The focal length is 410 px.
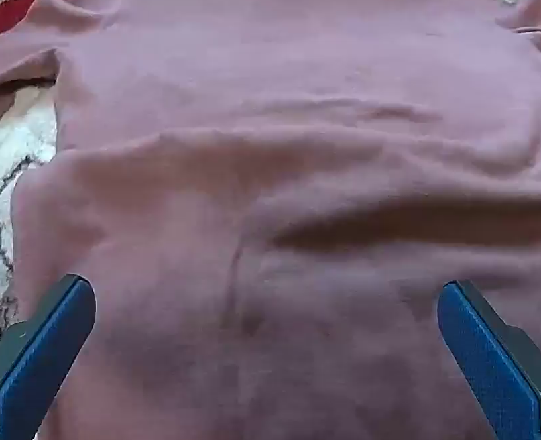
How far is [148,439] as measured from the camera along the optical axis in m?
0.161

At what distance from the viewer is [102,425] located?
16.1 cm

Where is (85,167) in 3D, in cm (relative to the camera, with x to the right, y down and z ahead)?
(-8.6, -2.3, 17.8)

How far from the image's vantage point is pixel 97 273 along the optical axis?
0.572ft

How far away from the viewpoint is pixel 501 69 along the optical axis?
25.5 cm

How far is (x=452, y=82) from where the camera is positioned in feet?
0.807

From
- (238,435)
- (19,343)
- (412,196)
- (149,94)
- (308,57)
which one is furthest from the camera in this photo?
(308,57)

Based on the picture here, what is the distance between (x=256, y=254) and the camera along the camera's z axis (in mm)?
192

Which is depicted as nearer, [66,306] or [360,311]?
[66,306]

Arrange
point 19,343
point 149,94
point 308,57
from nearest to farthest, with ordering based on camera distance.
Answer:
point 19,343 → point 149,94 → point 308,57

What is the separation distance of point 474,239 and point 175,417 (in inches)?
6.49

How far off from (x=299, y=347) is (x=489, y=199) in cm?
11.7

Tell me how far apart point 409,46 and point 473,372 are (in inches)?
9.73

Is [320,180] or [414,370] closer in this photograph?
[414,370]

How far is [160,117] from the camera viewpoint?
0.719 feet

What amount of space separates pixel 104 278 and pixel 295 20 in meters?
0.221

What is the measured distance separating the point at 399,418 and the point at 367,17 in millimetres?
273

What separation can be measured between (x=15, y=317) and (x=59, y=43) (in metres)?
0.190

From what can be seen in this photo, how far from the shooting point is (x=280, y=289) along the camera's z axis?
18.6 cm

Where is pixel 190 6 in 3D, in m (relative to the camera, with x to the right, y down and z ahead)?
(-0.059, -0.156, 0.271)

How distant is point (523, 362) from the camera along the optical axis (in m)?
0.071

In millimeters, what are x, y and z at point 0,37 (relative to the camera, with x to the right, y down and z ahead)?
(-243, -156, 285)
